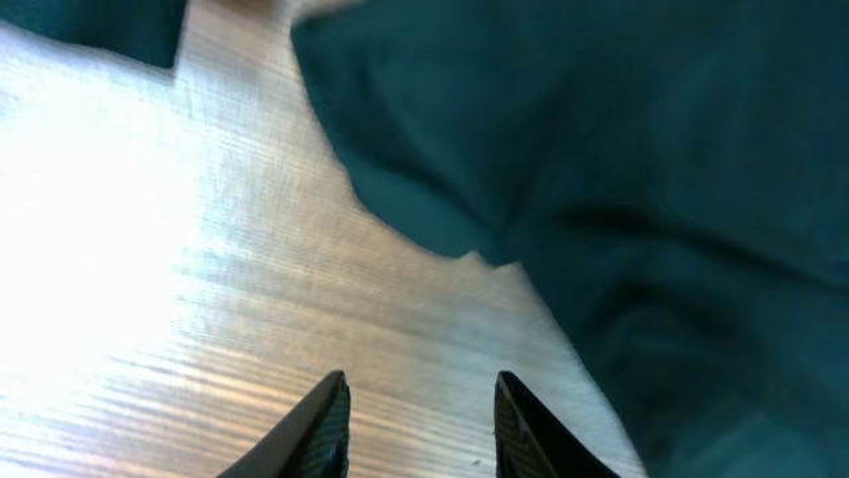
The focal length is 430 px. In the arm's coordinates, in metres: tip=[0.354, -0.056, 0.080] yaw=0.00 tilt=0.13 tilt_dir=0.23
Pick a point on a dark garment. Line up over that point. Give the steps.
Dark garment: at (597, 140)
Going straight down, the gripper lands at: (395, 230)
Gap right in the image ≈ 0.082 m
Gap up in the image ≈ 0.035 m
Image right, in the arm's axes = (cos(yaw), sin(yaw)) = (cos(0.00), sin(0.00)) = (1.000, 0.000)
Image up, in the arm's axes = (-sin(yaw), cos(yaw)) = (0.000, 1.000)
Move = gap right × image right + gap up × image up = 0.082 × (1.000, 0.000) + 0.035 × (0.000, 1.000) = (0.082, 0.035) m
New position = tip + move = (0.354, -0.056) + (0.082, 0.035) = (0.436, -0.021) m
Length of the move = √(0.082² + 0.035²) = 0.089 m
Lined up already (within 0.02 m)? 0.089 ≥ 0.02, so no
